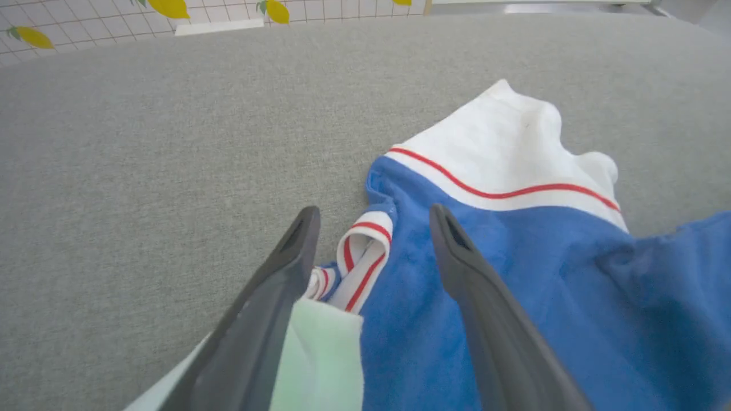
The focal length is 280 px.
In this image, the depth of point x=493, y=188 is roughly 176 mm.
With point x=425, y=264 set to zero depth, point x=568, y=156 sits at 33 mm.
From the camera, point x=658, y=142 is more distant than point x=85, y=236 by 65 mm.
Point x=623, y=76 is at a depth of 277 mm.
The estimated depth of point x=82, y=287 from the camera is 146 mm.
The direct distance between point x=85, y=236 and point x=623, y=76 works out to 474 mm.
